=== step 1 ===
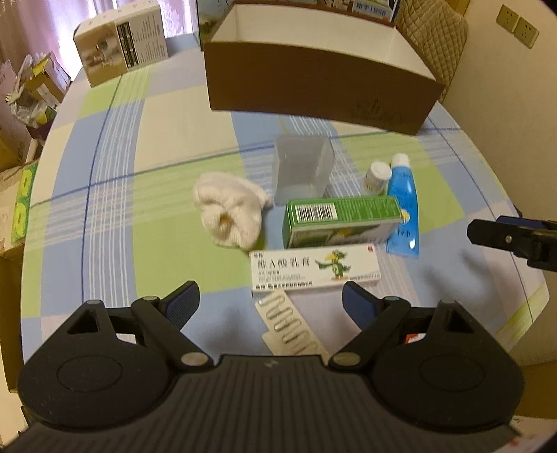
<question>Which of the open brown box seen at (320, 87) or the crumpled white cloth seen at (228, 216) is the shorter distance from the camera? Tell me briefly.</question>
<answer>Going with the crumpled white cloth.</answer>
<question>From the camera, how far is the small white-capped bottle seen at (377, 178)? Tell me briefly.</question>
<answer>About 275 millimeters from the camera.</answer>
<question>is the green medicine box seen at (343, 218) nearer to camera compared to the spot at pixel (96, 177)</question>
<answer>Yes</answer>
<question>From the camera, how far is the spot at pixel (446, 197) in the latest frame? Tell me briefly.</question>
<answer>Somewhere near 327 millimeters.</answer>
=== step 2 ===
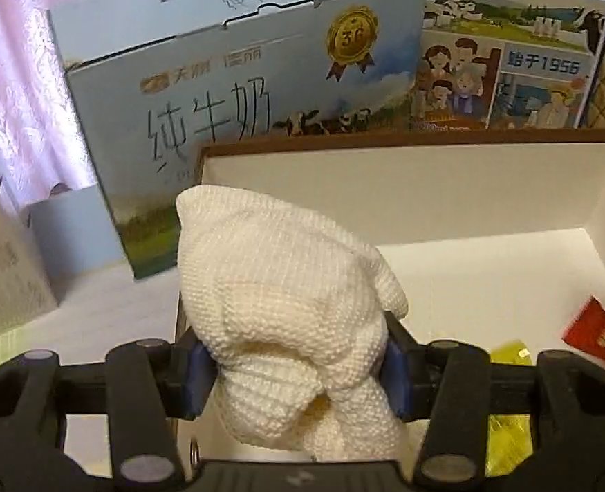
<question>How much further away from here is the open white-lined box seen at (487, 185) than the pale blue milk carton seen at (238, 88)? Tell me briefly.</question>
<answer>It's 53 millimeters deeper.</answer>
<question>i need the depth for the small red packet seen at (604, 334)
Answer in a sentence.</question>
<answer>The camera is 349 millimeters from the small red packet seen at (604, 334).</answer>
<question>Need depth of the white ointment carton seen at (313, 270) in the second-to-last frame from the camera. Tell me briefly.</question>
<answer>239 millimeters, roughly.</answer>
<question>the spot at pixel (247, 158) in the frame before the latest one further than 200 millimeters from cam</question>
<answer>Yes</answer>
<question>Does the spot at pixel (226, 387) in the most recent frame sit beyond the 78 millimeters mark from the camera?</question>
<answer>Yes</answer>
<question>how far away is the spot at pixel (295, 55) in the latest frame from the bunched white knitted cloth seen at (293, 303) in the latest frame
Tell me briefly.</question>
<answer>Around 267 millimeters, point to point.</answer>
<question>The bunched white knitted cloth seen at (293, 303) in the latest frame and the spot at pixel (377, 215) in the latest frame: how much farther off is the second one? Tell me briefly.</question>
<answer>Looks like 290 millimeters.</answer>
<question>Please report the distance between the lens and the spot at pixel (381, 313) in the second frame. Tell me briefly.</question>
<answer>137 millimeters or so.</answer>
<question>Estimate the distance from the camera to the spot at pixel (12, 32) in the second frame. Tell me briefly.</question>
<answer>1061 millimeters from the camera.</answer>
